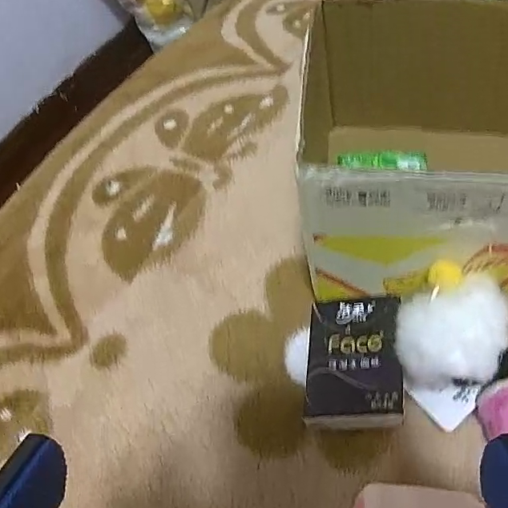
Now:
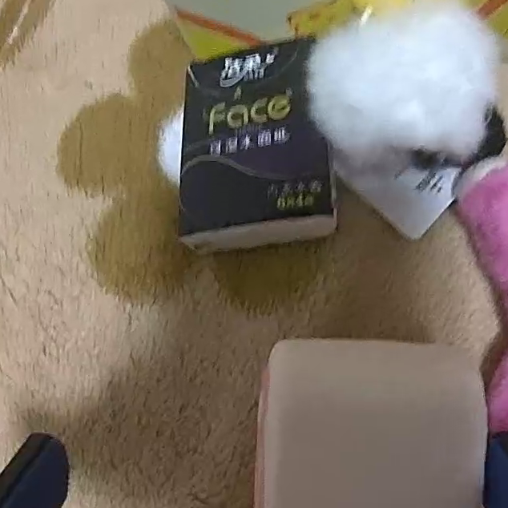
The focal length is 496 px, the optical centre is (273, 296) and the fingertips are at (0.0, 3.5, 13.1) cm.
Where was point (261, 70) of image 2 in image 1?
[364, 315]
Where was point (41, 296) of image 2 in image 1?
[193, 442]
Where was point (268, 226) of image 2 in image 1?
[363, 417]
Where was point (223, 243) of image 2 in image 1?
[333, 425]
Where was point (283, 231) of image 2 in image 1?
[371, 421]
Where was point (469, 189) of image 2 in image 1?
[485, 400]
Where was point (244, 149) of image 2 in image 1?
[351, 368]
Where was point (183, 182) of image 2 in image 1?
[309, 383]
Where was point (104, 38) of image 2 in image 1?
[245, 262]
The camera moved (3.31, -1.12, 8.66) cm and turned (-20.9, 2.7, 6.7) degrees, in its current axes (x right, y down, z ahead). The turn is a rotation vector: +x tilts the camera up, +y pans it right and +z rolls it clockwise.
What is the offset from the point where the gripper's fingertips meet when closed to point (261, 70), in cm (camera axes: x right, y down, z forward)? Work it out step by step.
Same point in image 1: (364, 315)
Lens distortion: large, but it mostly cancels out here
Corrected for the turn = (364, 315) rotated by (20.9, -2.7, -6.7) degrees = (335, 119)
Parallax in x = 335 − 261 = 74 px
Pixels from centre = 335 − 273 = 62 px
Depth = (focal length × move right − pixels from centre × move ahead) / parallax = (496 × 3.31 − 62 × 8.66) / 74 = (1641.76 − 536.92) / 74 = 1104.84 / 74 = 14.9 cm
Right of the camera ≈ -0.4 cm
Down from the camera ≈ -7.3 cm
From the fingertips = (right, down, depth) − fingertips = (-0.4, -7.3, 14.9) − (0.0, 3.5, 13.1) = (-0.4, -10.8, 1.8) cm
If I closed now, would that point be between the fingertips? no
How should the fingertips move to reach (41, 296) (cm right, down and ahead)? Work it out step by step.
Same point in image 1: (193, 442)
Lens distortion: too large to triangulate
Estimated depth ≈ 16.1 cm
Right of the camera ≈ -8.2 cm
Down from the camera ≈ 0.0 cm
From the fingertips = (right, down, depth) − fingertips = (-8.2, 0.0, 16.1) − (0.0, 3.5, 13.1) = (-8.2, -3.5, 3.0) cm
If I closed now, would that point be between the fingertips? no
